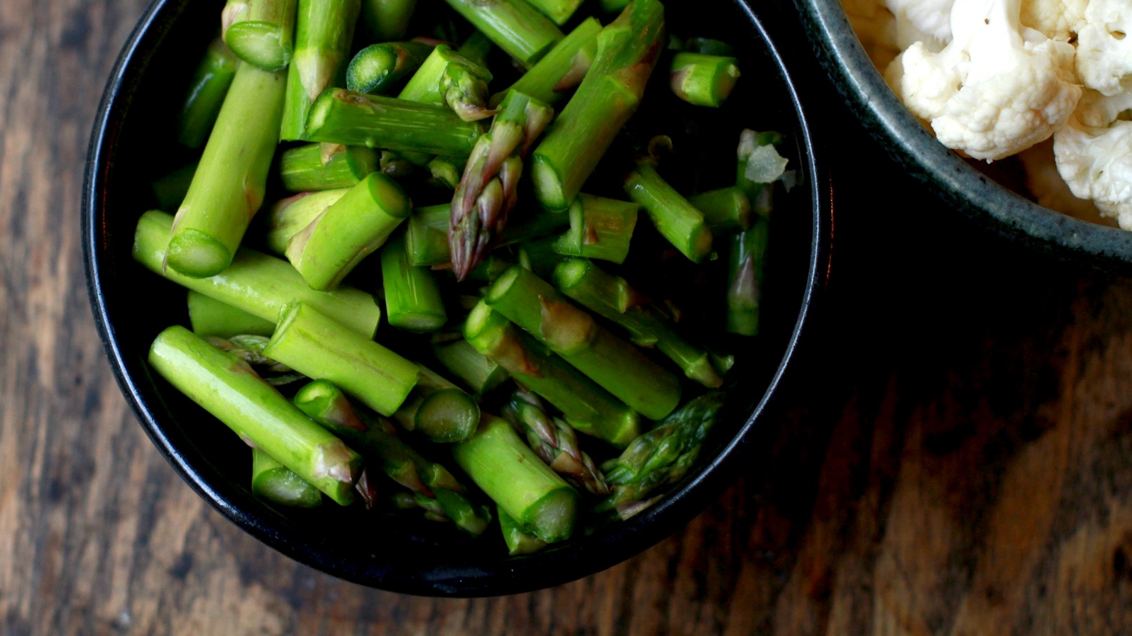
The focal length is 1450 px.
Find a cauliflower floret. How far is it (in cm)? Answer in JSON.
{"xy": [988, 67], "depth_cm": 26.8}
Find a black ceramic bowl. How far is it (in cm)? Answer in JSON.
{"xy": [150, 154], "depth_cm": 30.4}
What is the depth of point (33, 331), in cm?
35.2
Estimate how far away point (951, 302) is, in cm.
33.9
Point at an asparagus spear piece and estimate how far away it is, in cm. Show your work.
Location: (253, 280)
Endpoints: (135, 242), (376, 321)
Apparent span = √((376 - 135)² + (321 - 242)²) = 254 px
Physical span ≈ 5.0 cm
Depth = focal length × physical span / apparent span = 1450 × 5.0 / 254 = 28.5 cm
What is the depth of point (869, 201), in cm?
33.6
